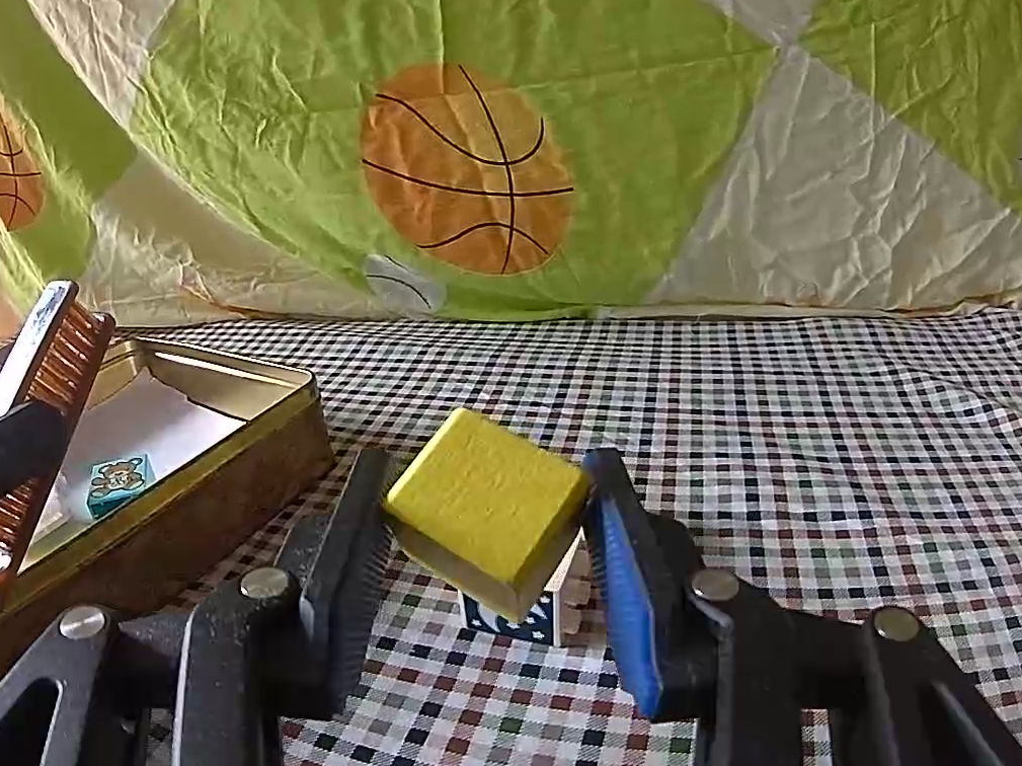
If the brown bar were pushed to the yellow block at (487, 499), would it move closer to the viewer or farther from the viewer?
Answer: Closer.
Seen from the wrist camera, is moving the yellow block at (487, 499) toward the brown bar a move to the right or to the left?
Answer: Left.
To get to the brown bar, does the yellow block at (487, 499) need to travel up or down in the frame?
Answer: Up.
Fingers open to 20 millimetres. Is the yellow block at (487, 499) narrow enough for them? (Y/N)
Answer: N.
